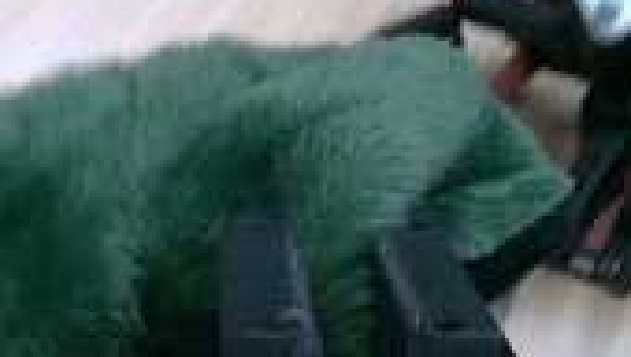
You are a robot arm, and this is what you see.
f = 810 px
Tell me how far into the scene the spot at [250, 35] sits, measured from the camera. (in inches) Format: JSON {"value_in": 13.5}
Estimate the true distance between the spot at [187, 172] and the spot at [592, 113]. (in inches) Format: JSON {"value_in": 7.8}
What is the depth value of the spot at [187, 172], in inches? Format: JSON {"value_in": 4.6}
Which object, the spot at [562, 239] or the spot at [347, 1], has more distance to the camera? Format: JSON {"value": "spot at [347, 1]"}
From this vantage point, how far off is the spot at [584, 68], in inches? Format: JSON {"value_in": 11.6}
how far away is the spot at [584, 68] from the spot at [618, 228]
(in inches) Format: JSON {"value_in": 2.5}
